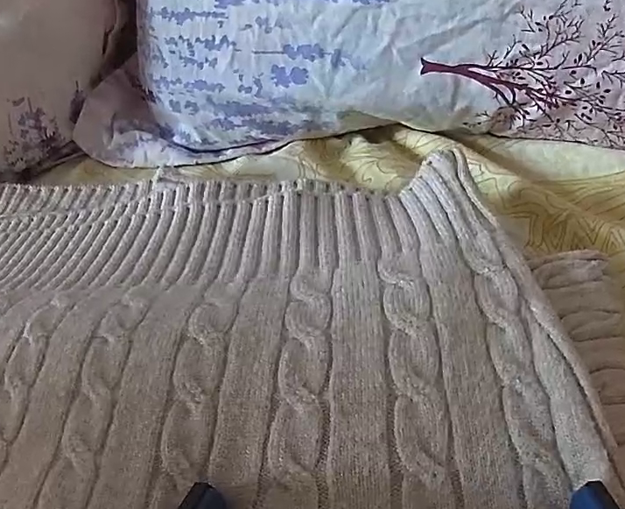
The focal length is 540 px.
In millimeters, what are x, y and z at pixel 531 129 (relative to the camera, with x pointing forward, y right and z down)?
(235, 100, -62)

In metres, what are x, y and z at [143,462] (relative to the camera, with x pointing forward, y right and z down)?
(0.111, -0.040, 0.045)

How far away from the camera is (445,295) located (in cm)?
14.5

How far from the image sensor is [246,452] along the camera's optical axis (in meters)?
0.112

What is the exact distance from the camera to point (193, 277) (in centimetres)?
17.2

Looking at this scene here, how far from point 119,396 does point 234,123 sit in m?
0.164

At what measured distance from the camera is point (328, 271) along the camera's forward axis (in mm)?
164

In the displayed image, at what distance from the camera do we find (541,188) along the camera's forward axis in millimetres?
214

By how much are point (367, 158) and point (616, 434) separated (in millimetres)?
169

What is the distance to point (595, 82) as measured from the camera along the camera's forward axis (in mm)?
202

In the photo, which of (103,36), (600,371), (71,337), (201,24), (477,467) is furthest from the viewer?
(103,36)

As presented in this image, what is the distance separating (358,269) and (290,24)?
4.81 inches

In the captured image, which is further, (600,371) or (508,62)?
(508,62)

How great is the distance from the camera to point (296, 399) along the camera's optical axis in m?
0.122

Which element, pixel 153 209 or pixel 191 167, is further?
pixel 191 167

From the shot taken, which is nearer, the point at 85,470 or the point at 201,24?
the point at 85,470

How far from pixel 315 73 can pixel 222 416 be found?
163 millimetres

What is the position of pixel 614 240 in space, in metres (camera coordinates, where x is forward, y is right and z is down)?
(0.183, 0.114, -0.009)

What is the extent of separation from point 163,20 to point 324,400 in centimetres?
20.3

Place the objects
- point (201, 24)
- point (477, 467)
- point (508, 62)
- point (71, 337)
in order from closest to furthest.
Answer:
point (477, 467), point (71, 337), point (508, 62), point (201, 24)

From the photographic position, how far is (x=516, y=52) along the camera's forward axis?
203 millimetres

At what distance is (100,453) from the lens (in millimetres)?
113

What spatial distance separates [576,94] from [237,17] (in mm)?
151
